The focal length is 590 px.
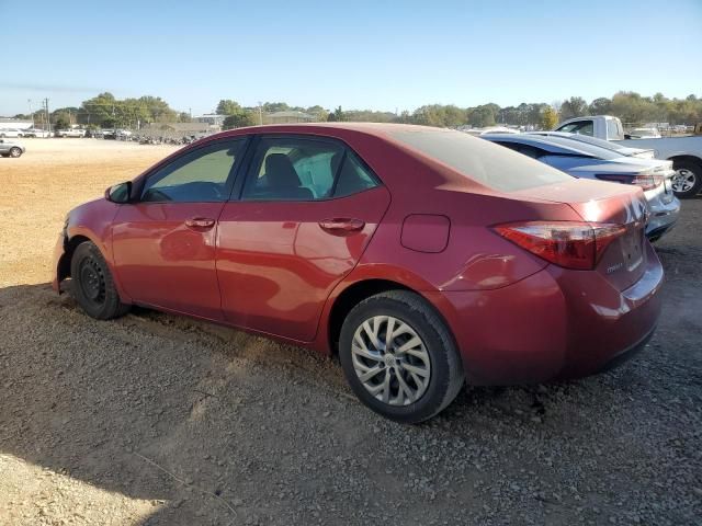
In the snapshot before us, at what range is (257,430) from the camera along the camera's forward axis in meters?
3.17

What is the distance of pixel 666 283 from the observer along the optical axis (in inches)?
221

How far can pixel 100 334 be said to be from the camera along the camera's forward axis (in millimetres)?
4496

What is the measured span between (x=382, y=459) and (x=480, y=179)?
1515 millimetres

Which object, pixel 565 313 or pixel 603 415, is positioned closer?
pixel 565 313

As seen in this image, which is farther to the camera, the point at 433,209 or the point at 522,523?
the point at 433,209

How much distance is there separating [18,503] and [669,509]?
2.83 metres

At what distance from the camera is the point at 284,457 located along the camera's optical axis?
2.93 meters

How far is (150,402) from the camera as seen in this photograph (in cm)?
347

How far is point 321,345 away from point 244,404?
571 millimetres

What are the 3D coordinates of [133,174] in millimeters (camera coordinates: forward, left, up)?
(22141, 8205, 3328)

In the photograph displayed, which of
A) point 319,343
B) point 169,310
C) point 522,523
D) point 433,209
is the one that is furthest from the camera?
point 169,310

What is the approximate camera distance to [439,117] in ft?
186

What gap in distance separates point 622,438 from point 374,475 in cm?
129

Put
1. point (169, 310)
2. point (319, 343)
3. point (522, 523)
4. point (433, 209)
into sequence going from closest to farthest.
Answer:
point (522, 523) → point (433, 209) → point (319, 343) → point (169, 310)

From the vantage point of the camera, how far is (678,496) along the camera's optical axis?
100 inches

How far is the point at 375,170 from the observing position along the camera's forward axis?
3186 mm

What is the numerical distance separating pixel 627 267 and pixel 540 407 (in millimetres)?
925

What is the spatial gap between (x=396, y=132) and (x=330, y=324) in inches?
47.9

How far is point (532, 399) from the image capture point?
11.2 feet

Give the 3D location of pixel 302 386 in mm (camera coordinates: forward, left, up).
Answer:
(3635, 302, -763)

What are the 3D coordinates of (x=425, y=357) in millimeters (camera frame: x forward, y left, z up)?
(2986, -376, -482)
